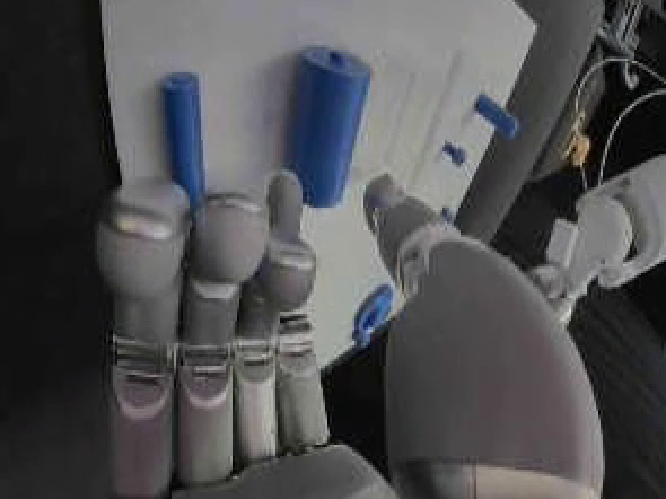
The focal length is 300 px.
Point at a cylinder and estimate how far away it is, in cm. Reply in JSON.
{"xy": [326, 125], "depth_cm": 12.8}
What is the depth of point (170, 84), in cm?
9.2
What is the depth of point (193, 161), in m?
0.108
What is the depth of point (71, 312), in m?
0.125
